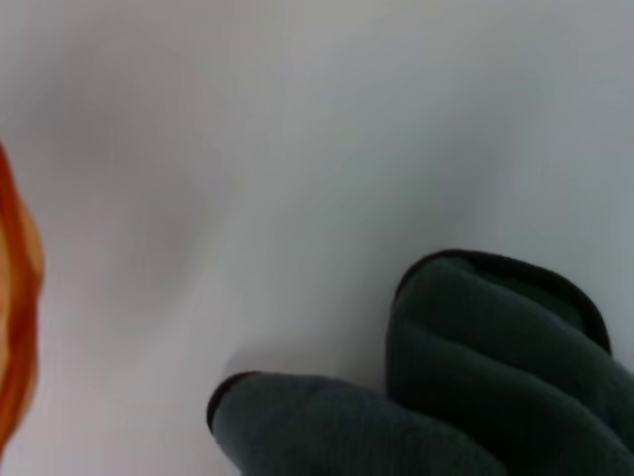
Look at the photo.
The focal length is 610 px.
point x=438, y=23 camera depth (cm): 28.1
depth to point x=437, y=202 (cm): 26.3
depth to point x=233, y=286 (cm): 26.3
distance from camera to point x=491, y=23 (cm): 27.9
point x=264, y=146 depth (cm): 27.6
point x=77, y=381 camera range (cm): 26.1
